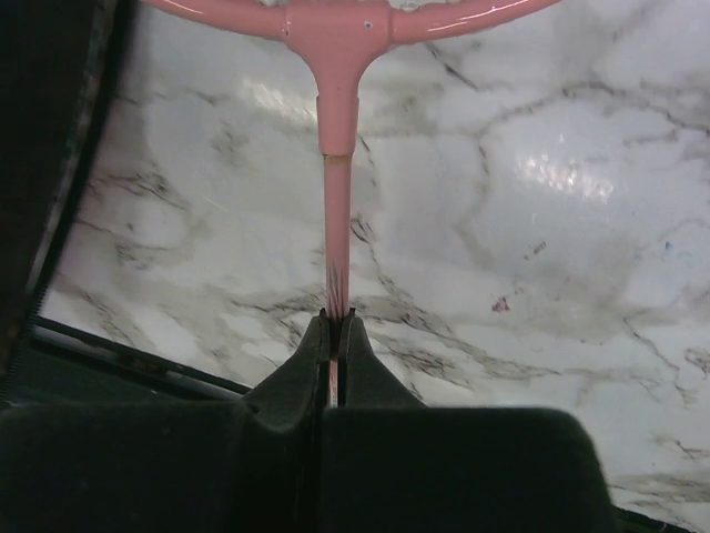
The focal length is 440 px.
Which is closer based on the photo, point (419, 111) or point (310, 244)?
point (419, 111)

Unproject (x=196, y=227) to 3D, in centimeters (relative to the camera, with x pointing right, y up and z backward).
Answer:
(-7.2, 1.9, -19.6)

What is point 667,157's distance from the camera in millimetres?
142

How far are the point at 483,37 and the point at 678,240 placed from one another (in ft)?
0.334

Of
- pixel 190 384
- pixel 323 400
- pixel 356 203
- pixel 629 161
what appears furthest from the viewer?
pixel 190 384

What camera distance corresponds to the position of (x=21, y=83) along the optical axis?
0.152 meters

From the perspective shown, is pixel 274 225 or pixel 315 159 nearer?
pixel 315 159

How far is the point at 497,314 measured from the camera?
0.190 meters

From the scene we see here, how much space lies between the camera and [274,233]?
7.46 inches

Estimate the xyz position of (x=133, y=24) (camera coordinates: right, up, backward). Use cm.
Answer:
(-7.9, 8.6, -15.2)

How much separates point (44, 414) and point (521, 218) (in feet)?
0.522

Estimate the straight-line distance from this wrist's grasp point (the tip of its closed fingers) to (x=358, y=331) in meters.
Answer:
0.021

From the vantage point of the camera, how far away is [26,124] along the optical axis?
158mm

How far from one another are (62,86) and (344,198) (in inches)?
4.77

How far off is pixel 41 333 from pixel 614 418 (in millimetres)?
326

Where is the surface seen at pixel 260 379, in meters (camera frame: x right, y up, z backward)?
(-0.055, -0.062, -0.246)

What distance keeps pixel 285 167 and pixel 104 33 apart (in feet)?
0.245

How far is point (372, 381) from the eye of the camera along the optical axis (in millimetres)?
91

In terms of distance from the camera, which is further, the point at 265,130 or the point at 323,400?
the point at 265,130

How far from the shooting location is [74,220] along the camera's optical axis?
0.206m

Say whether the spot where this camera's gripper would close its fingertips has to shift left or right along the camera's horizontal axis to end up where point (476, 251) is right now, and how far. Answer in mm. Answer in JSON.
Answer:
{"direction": "right", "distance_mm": 54}

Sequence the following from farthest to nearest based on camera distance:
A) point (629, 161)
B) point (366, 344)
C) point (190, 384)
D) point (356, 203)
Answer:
point (190, 384)
point (356, 203)
point (629, 161)
point (366, 344)

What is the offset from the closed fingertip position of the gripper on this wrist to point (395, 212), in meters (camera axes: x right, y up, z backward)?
(0.021, 0.042, -0.024)

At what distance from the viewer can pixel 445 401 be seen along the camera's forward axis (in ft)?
0.744

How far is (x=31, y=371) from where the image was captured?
28.7 centimetres

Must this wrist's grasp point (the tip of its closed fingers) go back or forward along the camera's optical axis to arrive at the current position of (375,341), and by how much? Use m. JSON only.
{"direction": "forward", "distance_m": 0.064}

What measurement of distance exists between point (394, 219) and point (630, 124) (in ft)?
0.282
